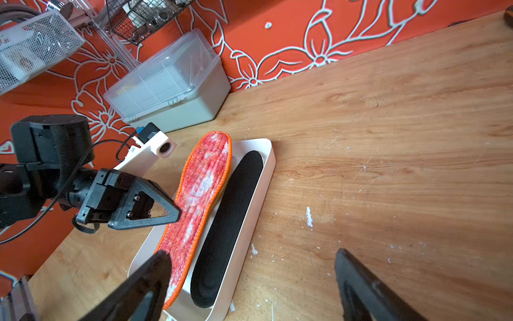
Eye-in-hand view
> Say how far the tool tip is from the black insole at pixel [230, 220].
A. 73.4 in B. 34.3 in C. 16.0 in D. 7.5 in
D.
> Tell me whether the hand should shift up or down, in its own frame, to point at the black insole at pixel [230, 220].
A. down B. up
A.
